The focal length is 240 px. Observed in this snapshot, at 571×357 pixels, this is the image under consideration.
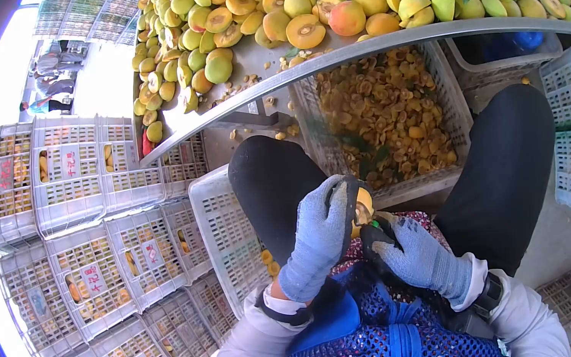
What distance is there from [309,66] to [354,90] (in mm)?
354

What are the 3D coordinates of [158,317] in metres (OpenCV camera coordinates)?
(-0.537, 0.529, 0.714)

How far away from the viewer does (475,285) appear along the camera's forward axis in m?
0.175

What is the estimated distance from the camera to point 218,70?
1.379ft

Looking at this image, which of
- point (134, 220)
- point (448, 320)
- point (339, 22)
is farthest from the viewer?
point (134, 220)

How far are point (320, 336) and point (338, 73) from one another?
2.134ft

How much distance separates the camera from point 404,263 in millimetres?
212

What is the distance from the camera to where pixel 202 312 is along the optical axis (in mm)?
909

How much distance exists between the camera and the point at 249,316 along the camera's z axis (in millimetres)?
274

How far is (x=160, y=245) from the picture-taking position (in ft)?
2.674

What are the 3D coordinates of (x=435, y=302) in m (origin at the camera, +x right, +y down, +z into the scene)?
(0.182, 0.155, 0.216)

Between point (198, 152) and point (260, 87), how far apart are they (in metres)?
0.779

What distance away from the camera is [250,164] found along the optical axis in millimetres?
405

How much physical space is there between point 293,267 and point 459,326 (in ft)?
0.677

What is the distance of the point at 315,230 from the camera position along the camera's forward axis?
0.237 metres

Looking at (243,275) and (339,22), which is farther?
(243,275)

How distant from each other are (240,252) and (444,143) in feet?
2.635

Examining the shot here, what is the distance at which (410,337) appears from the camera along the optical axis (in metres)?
0.150

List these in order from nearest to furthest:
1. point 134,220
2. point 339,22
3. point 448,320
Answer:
point 448,320, point 339,22, point 134,220

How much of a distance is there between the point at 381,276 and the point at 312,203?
12.2cm

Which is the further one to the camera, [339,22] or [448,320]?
[339,22]

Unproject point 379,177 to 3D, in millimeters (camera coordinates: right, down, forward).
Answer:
(274, -5, 650)
